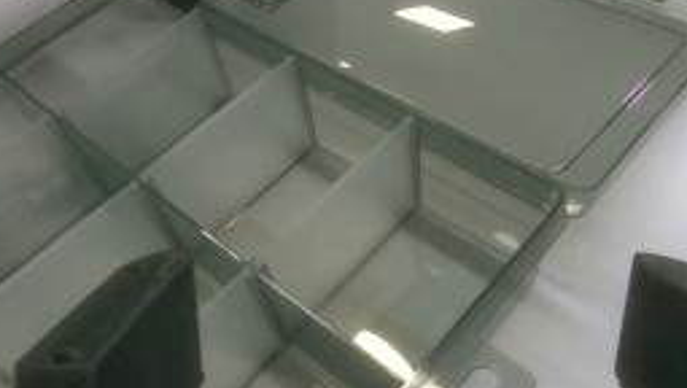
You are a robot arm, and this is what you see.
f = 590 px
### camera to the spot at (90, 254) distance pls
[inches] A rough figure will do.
That's 6 inches.

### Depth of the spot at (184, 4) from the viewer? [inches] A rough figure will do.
Close to 8 inches.

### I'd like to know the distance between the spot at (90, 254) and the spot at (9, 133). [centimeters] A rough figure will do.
Just about 10 centimeters.

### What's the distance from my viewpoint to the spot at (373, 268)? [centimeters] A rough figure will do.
19 centimeters from the camera.

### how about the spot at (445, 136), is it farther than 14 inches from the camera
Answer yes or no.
no

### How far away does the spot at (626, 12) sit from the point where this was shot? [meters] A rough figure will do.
About 0.24 meters from the camera.

